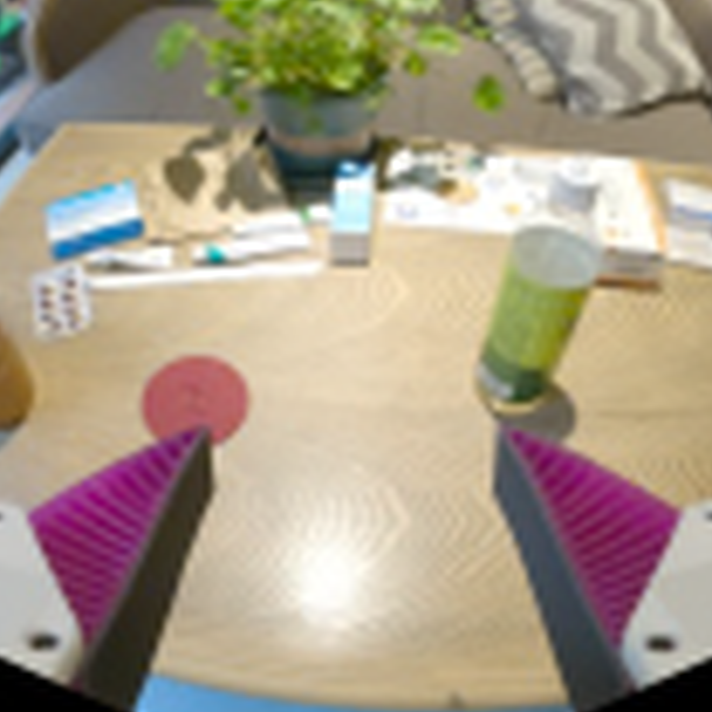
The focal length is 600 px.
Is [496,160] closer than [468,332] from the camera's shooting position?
No

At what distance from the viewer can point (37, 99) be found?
1106 mm

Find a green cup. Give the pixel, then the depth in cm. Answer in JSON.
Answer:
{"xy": [537, 304], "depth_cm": 37.8}

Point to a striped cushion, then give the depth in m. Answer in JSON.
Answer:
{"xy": [605, 30], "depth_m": 1.111}

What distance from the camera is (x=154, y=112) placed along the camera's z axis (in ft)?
3.448

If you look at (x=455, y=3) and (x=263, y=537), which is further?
(x=455, y=3)

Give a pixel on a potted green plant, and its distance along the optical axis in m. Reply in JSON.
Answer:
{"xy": [318, 37], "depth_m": 0.505}

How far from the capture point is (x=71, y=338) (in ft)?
1.658

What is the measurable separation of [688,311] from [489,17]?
1.049 metres

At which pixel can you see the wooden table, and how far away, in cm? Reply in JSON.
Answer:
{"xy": [359, 475], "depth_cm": 43.9}

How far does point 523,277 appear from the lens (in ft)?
1.214

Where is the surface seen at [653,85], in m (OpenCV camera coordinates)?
(0.691, -0.580, 1.142)

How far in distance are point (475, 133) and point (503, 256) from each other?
24.82 inches

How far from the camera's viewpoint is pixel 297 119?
1.874ft

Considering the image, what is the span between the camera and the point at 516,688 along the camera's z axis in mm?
336

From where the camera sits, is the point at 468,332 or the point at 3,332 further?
the point at 468,332

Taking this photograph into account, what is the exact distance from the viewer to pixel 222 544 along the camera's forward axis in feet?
1.317

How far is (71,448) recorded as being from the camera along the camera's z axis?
1.439ft

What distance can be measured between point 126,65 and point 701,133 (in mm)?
1338

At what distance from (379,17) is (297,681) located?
588 millimetres

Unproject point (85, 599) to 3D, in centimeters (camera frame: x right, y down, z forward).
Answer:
(-4.3, 4.2, 8.4)
